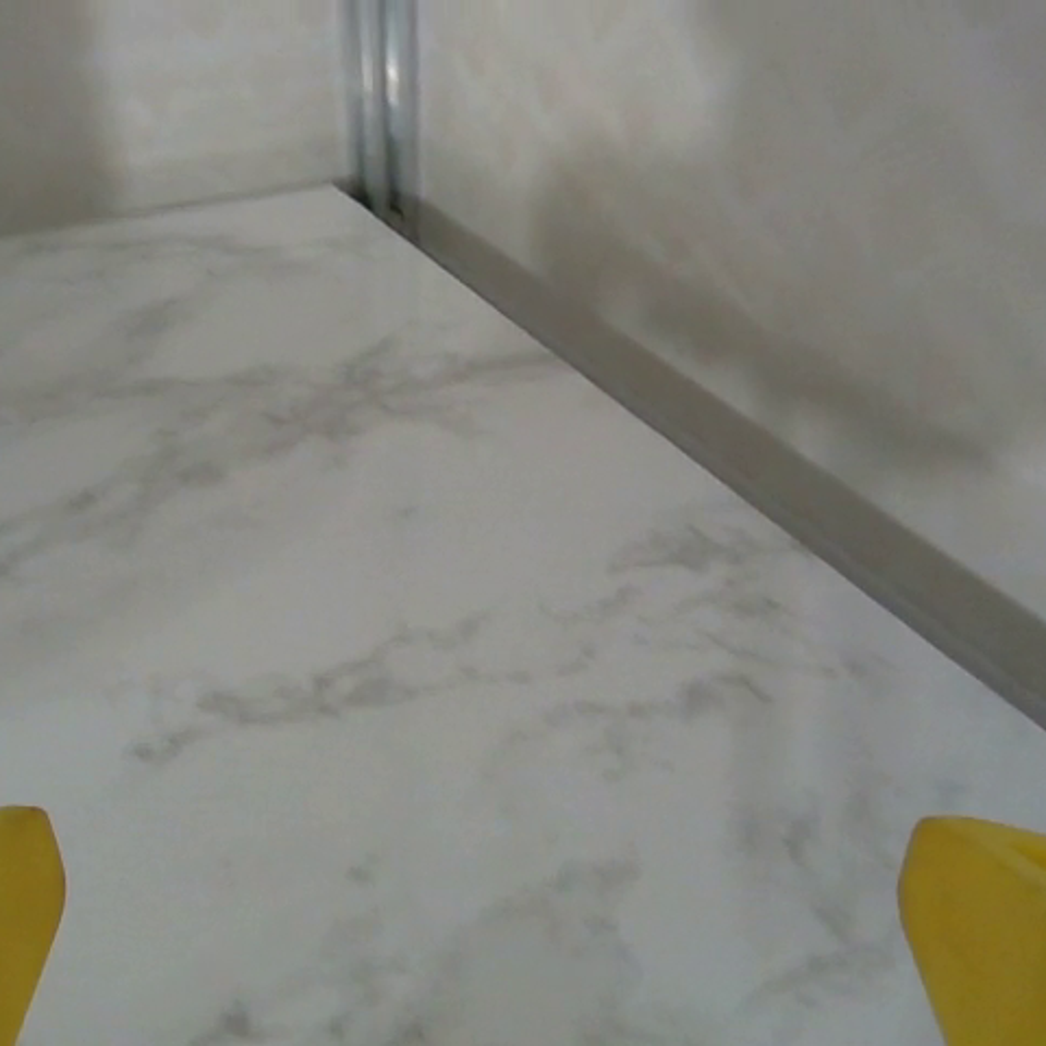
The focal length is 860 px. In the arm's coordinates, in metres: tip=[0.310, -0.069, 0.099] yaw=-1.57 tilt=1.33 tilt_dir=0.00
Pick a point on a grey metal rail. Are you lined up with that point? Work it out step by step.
Grey metal rail: pixel (761, 500)
Spot straight below the gripper: below the picture
Offset right in the picture ≈ 0.094 m
Offset up in the picture ≈ 0.183 m
Picture right, in the arm's axes = (cos(yaw), sin(yaw)) = (cos(-1.57), sin(-1.57)) = (0.001, -1.000)
Picture up, in the arm's axes = (-sin(yaw), cos(yaw)) = (1.000, 0.001)
Move = offset right × picture right + offset up × picture up = 0.094 × (0.001, -1.000) + 0.183 × (1.000, 0.001) = (0.183, -0.094) m
Goal = tip + move = (0.310, -0.069) + (0.183, -0.094) = (0.493, -0.163) m
Distance to move = √(0.183² + (-0.094)²) = 0.206 m
Lined up (within 0.02 m)? 0.206 ≥ 0.02, so no
